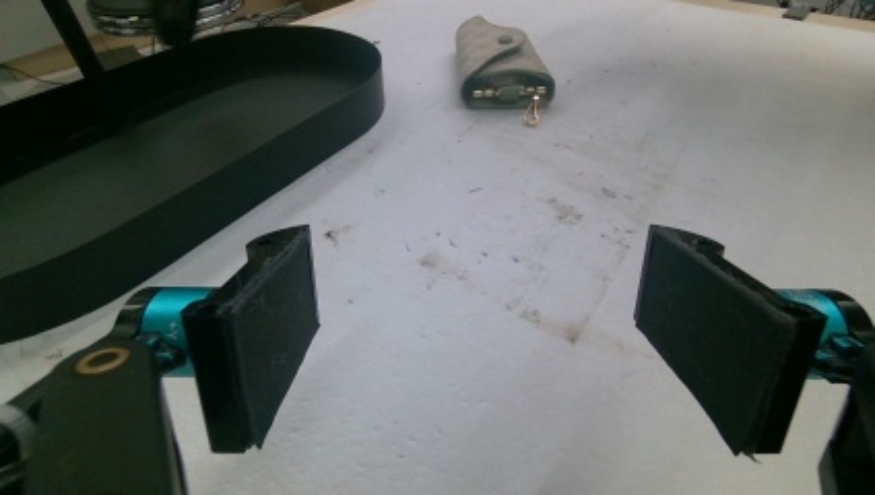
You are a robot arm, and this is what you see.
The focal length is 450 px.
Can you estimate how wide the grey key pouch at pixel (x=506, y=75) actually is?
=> 2.2 in
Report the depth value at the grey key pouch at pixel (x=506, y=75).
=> 11.5 in
